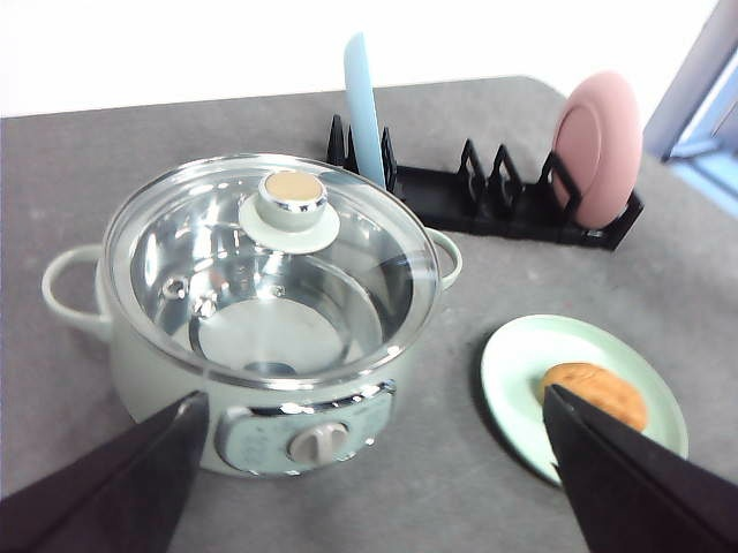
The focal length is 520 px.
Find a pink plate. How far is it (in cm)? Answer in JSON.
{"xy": [596, 149], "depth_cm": 63.4}
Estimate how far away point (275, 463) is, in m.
0.349
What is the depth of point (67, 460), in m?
0.388
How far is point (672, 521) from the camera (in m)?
0.080
